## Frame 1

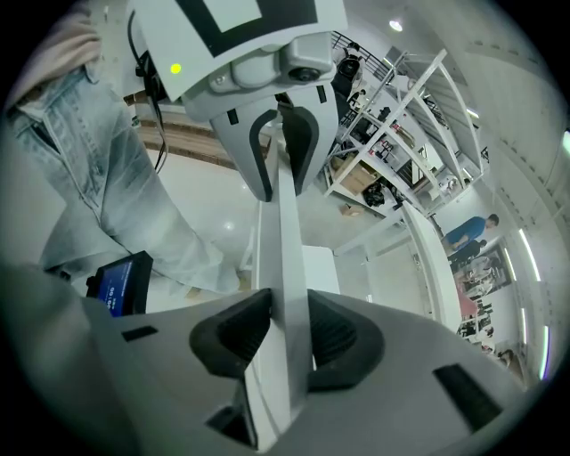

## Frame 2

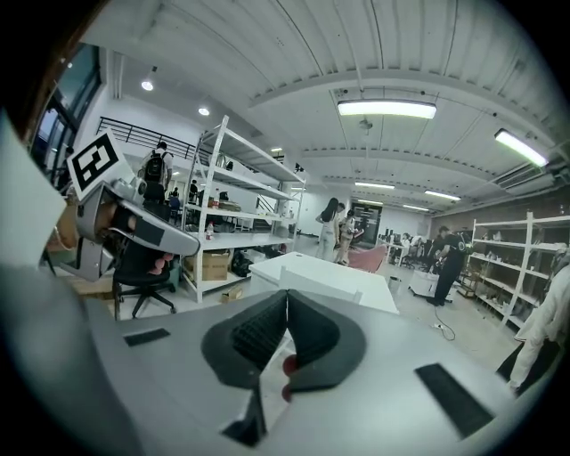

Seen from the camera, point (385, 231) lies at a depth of 4.52 m.
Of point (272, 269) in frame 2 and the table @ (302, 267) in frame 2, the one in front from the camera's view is point (272, 269) in frame 2.
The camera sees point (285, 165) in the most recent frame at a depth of 3.14 m.
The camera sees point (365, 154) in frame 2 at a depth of 2.64 m.
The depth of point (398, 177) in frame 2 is 3.40 m.
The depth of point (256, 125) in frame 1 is 0.08 m.
